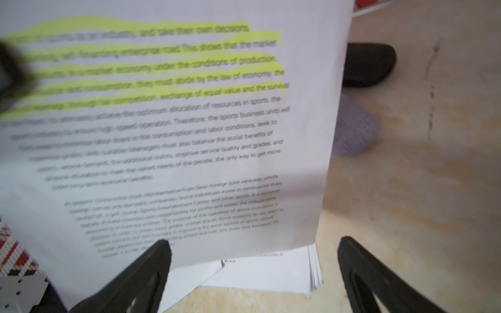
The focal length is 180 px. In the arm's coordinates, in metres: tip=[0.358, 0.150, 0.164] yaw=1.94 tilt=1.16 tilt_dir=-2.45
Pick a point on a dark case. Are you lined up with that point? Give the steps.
Dark case: pixel (368, 64)
Going straight down, the gripper lands at: (333, 268)
Offset right in the image ≈ 0.114 m
Offset up in the image ≈ 0.236 m
Image right, in the arm's axes = (cos(yaw), sin(yaw)) = (cos(1.94), sin(1.94)) = (-0.361, 0.933)
Image up, in the arm's axes = (-sin(yaw), cos(yaw)) = (-0.933, -0.361)
Move = offset right · image right + offset up · image up = 0.114 · (-0.361, 0.933) + 0.236 · (-0.933, -0.361) = (-0.261, 0.021) m
New position = tip + move = (0.358, 0.150) + (-0.261, 0.021) = (0.097, 0.171) m
Distance to move = √((-0.261)² + 0.021²) = 0.262 m
Lined up (within 0.02 m)? 0.262 ≥ 0.02, so no
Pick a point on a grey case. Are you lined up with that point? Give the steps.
Grey case: pixel (355, 127)
Going straight down, the gripper lands at: (333, 268)
Offset right in the image ≈ 0.070 m
Offset up in the image ≈ 0.141 m
Image right, in the arm's axes = (cos(yaw), sin(yaw)) = (cos(1.94), sin(1.94)) = (-0.361, 0.933)
Image up, in the arm's axes = (-sin(yaw), cos(yaw)) = (-0.933, -0.361)
Move = offset right · image right + offset up · image up = 0.070 · (-0.361, 0.933) + 0.141 · (-0.933, -0.361) = (-0.157, 0.014) m
New position = tip + move = (0.358, 0.150) + (-0.157, 0.014) = (0.201, 0.164) m
Distance to move = √((-0.157)² + 0.014²) = 0.158 m
Lined up (within 0.02 m)? 0.158 ≥ 0.02, so no
